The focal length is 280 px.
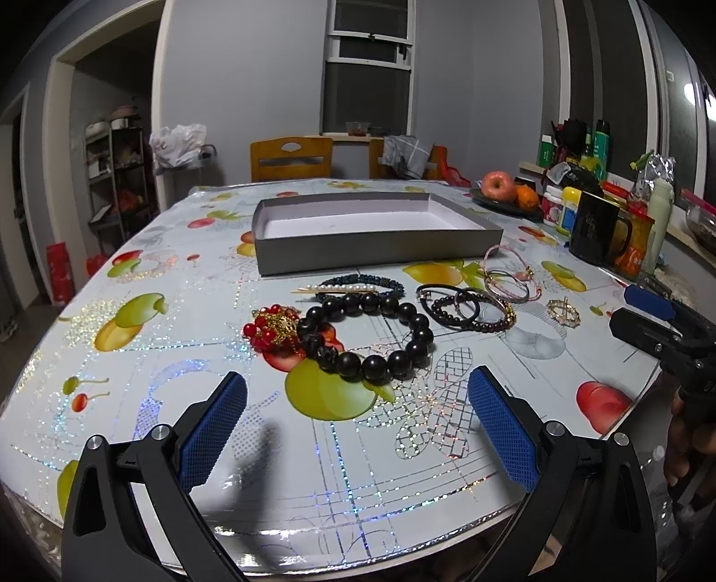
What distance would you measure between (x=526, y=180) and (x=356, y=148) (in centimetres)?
96.6

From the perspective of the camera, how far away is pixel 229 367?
155mm

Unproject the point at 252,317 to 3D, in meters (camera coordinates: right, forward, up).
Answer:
(-0.082, 0.200, -0.017)

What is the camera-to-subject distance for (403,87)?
129.1 centimetres

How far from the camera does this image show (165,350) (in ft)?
0.524

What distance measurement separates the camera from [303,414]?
0.432 ft

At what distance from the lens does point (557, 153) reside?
2.763ft

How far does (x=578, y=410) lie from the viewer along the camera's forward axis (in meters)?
0.123

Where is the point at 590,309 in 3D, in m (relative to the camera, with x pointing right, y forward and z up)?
(0.262, 0.229, -0.015)

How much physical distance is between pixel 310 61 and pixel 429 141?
0.847 m

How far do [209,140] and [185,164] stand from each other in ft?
0.900

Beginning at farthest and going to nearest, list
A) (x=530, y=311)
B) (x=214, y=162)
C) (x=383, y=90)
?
(x=383, y=90), (x=214, y=162), (x=530, y=311)

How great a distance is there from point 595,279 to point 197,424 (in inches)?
18.67

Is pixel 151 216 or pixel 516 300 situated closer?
pixel 516 300

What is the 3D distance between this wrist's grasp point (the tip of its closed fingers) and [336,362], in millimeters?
26

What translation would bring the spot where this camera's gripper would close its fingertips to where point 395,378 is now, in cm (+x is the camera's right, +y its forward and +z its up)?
(2.2, 2.6, -1.4)

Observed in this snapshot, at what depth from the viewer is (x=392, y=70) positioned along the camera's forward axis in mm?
1221

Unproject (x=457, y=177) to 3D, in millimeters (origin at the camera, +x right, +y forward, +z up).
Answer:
(526, 1307, 631)

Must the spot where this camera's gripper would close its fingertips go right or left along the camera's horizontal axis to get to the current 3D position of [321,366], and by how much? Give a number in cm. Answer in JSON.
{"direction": "left", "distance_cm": 2.1}

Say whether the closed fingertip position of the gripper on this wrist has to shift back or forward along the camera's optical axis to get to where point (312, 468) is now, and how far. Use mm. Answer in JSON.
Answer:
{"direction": "back", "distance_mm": 25}

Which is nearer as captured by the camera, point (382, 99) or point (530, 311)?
point (530, 311)

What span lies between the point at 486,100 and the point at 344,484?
1.749 m

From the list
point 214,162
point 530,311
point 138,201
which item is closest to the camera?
point 530,311

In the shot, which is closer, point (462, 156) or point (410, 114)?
point (410, 114)

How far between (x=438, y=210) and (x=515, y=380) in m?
0.362

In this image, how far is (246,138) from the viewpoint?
1206mm

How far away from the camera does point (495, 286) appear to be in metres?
0.259
